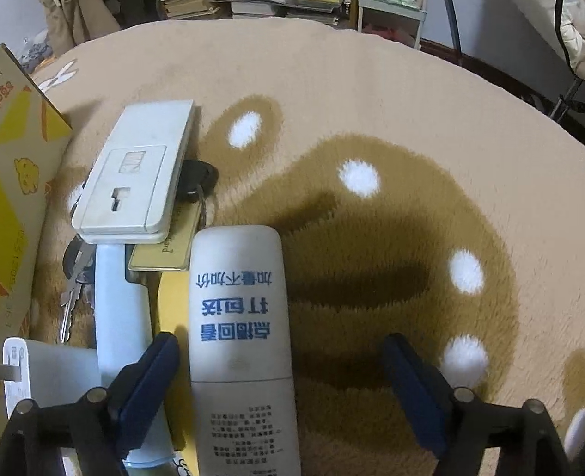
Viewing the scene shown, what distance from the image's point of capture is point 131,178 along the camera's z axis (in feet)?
0.392

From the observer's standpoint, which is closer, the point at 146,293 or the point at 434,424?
the point at 434,424

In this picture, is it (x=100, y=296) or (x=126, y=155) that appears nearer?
(x=100, y=296)

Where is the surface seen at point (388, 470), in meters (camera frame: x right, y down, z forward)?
(0.043, 0.097, 0.087)

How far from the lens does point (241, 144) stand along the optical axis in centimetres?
15.6

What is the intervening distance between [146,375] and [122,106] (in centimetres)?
20.7

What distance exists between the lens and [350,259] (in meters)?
0.124

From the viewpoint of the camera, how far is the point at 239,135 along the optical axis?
0.522ft

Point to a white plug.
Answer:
[36, 373]

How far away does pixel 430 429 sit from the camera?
0.197 ft

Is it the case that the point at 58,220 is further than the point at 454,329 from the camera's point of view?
Yes

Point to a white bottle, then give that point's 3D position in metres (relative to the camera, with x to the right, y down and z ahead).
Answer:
(242, 368), at (-0.017, 0.045, 0.090)

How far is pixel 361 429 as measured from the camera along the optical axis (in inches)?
3.77

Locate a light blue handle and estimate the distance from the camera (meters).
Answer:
[122, 317], 0.104 meters

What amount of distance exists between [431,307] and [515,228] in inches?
3.11

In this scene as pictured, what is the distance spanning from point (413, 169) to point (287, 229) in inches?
3.03

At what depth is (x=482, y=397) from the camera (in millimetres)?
95

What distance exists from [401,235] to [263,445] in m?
0.106

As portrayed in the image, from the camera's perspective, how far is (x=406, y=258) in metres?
0.123

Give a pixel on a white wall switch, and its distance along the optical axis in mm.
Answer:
(138, 174), 121 mm

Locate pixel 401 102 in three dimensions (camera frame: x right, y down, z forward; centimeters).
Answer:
(7.5, -9.4, 17.0)
